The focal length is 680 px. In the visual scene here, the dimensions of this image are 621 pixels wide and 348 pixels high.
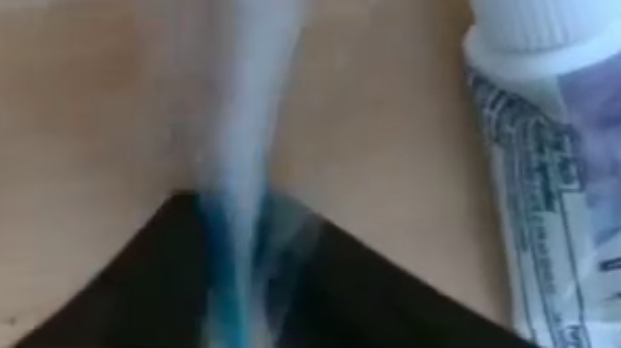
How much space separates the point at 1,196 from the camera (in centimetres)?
10.0

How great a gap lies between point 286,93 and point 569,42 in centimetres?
3.5

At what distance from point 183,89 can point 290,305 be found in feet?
0.105

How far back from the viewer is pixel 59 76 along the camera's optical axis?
0.309 feet

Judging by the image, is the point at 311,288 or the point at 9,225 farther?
the point at 9,225

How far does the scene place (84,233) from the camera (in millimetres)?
106

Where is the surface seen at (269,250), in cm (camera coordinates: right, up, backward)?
(-0.6, -1.1, -9.7)

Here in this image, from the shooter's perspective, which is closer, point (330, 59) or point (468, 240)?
point (330, 59)

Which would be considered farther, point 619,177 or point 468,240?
point 468,240

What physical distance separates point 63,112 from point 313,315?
0.156 ft

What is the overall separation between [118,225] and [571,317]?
0.215 ft

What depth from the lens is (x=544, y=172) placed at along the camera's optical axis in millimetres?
92

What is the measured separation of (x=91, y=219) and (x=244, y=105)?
3.2cm

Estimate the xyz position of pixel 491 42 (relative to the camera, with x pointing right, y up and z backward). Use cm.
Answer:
(2.1, 1.6, -8.6)

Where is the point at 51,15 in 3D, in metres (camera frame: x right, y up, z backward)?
(-0.037, 0.022, -0.090)

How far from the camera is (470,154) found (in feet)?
0.349

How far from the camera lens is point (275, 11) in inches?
3.53

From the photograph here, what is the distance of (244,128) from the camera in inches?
3.75

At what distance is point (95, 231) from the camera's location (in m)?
0.106

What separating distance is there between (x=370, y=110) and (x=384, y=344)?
0.044 metres

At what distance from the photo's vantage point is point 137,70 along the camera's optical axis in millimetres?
93
